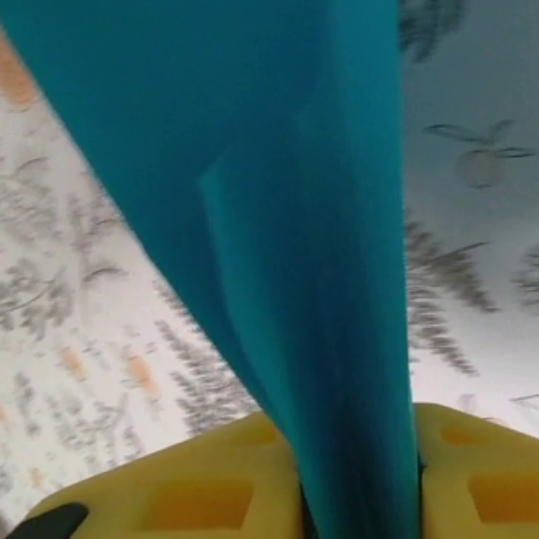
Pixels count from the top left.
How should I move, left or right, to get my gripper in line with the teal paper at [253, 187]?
It's left for the teal paper at [253, 187].
